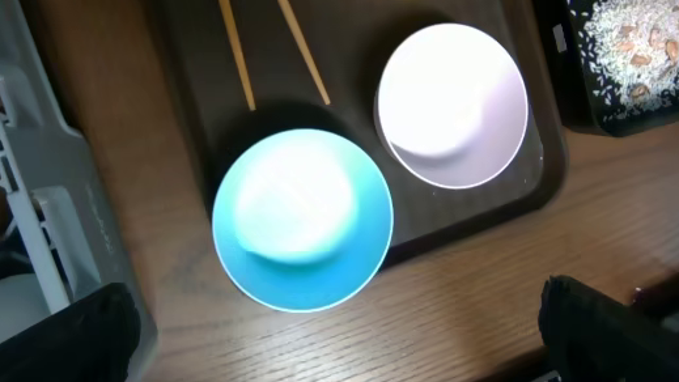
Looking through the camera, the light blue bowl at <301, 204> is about 0.323 m away.
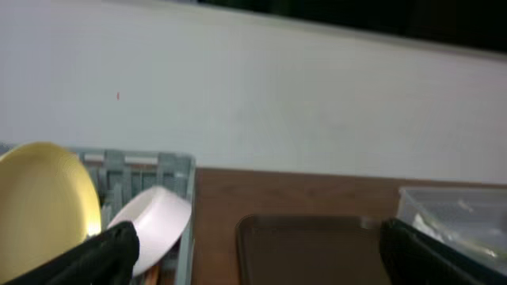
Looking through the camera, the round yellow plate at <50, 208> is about 0.324 m away.
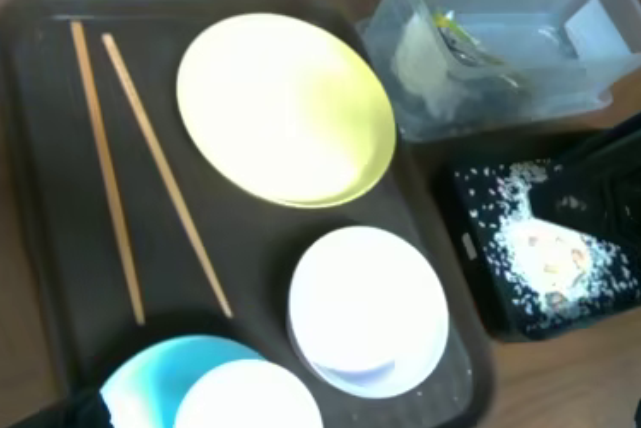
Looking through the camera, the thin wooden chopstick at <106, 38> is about 0.427 m away.
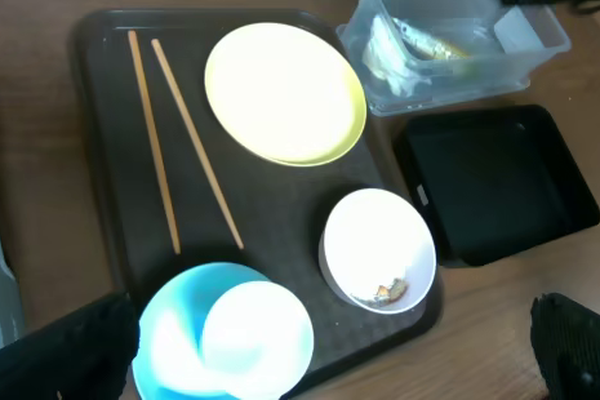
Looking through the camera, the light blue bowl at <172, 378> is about 0.325 m away.
